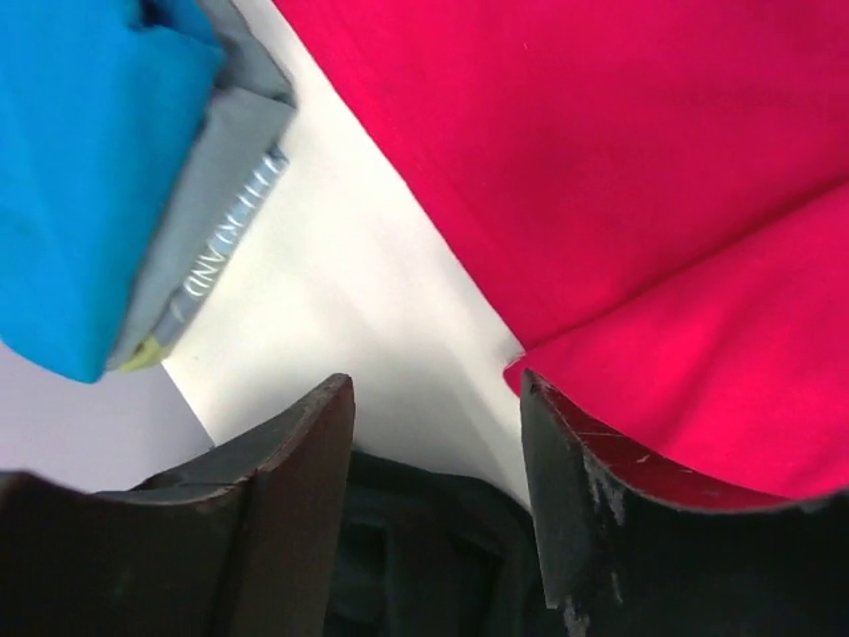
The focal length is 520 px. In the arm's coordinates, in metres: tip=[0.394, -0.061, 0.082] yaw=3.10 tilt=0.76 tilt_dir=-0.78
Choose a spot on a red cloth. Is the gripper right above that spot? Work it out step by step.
Red cloth: pixel (629, 165)
Where the gripper would land: (533, 317)
Gap right in the image ≈ 0.029 m
Gap up in the image ≈ 0.057 m
Image right, in the arm's axes = (cos(yaw), sin(yaw)) = (cos(3.10), sin(3.10)) = (-0.999, 0.042)
Image up, in the arm's axes = (-sin(yaw), cos(yaw)) = (-0.042, -0.999)
Move = gap right * image right + gap up * image up = 0.029 * (-0.999, 0.042) + 0.057 * (-0.042, -0.999) = (-0.031, -0.056) m
New position = tip + move = (0.394, -0.061) + (-0.031, -0.056) = (0.363, -0.117) m
Distance to move = sqrt((-0.031)^2 + (-0.056)^2) = 0.064 m
Lined up (within 0.02 m)? 0.064 >= 0.02, so no
